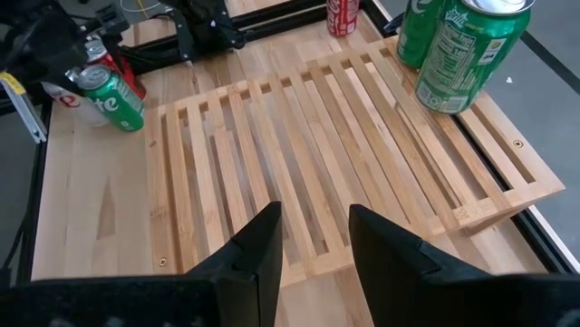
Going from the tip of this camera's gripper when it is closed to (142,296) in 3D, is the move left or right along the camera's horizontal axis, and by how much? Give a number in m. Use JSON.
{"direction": "left", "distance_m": 0.029}

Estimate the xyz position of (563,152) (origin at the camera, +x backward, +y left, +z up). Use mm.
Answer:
(-1383, -1273, 54)

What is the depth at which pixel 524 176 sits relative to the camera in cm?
29.4

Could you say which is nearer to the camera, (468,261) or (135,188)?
(468,261)

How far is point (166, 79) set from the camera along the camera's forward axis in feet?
2.078

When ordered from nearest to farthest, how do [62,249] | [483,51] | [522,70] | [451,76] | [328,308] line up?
[483,51]
[451,76]
[328,308]
[62,249]
[522,70]

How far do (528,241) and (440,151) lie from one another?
0.240 m

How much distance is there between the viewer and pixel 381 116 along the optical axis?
0.336 meters

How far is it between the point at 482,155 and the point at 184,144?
13.18 inches

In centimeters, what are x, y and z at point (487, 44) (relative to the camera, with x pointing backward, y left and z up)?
(-23.8, -15.7, 9.7)

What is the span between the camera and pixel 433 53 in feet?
0.920

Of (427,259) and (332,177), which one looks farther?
(332,177)

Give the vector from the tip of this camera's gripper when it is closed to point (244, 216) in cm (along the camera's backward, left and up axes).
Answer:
(-18.5, 6.3, -3.5)

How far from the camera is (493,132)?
1.041 feet

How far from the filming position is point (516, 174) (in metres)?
0.287

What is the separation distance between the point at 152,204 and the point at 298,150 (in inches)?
6.56

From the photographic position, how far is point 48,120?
609mm

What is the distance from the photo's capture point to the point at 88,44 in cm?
48.4

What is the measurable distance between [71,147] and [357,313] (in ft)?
1.975

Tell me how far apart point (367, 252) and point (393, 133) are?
0.260 meters

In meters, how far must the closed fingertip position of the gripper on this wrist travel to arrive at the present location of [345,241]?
0.178

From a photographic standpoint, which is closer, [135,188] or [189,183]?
[189,183]

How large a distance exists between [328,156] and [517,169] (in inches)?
7.58

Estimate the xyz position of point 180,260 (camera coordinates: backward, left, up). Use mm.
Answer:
(-282, 112, -93)

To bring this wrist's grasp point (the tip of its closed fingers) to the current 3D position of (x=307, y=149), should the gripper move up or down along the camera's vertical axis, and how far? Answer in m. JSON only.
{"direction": "up", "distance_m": 0.034}

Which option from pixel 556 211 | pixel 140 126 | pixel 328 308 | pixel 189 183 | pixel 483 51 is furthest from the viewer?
pixel 556 211

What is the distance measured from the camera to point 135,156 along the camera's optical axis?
1.791 ft
